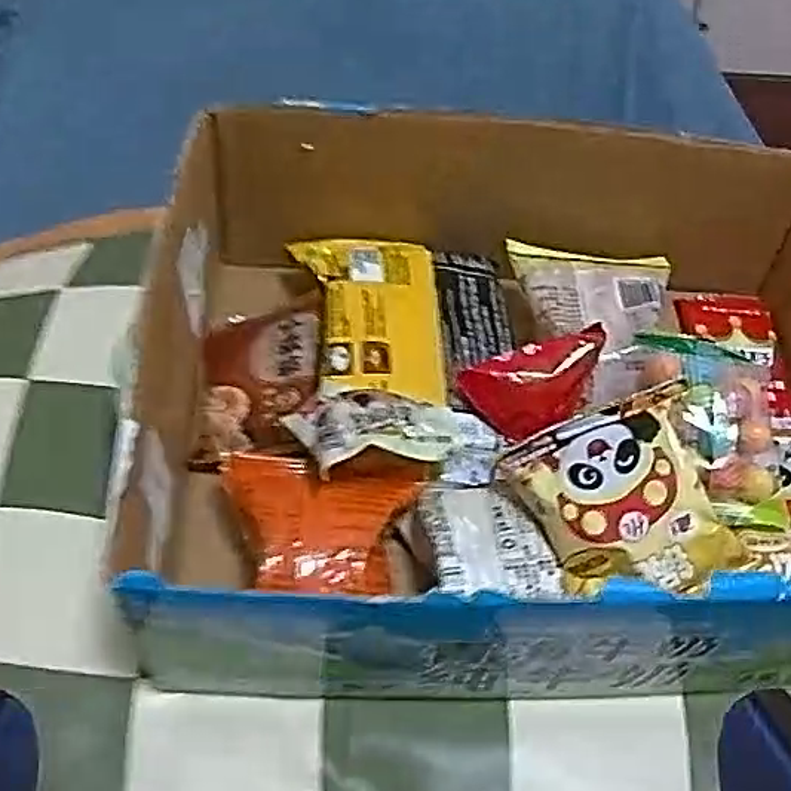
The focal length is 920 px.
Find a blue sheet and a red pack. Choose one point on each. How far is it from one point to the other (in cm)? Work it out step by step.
Blue sheet: pixel (368, 25), depth ≈ 121.1 cm
Red pack: pixel (524, 382), depth ≈ 39.7 cm
Gap across the image ≈ 59.5 cm
Depth gap = 121.1 - 39.7 = 81.4 cm
Total distance = √(gap across the image² + depth gap²) = √(59.5² + 81.4²) = 100.8 cm
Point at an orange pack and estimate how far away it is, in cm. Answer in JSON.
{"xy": [324, 523], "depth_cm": 36.0}
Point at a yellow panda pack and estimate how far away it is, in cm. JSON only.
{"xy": [621, 500], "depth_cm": 34.8}
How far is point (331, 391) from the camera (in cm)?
38.9
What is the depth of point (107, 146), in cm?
108.8
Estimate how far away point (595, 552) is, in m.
0.35
